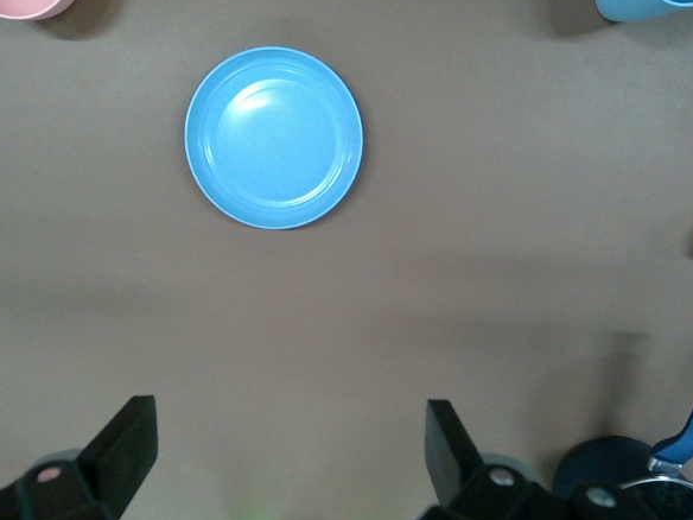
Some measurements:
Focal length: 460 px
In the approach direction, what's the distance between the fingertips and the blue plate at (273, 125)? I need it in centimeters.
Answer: 38.0 cm
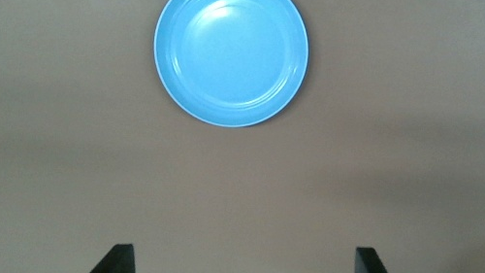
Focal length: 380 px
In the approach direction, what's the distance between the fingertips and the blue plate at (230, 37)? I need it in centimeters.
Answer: 35.0 cm
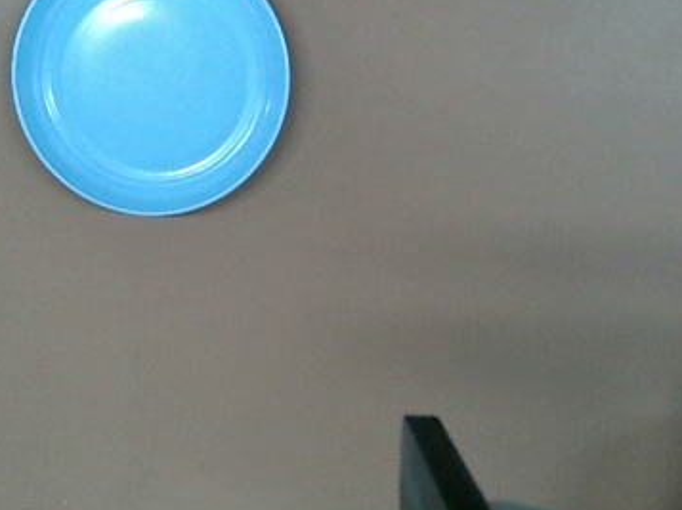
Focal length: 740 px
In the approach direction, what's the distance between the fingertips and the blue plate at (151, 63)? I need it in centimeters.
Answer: 39.3 cm
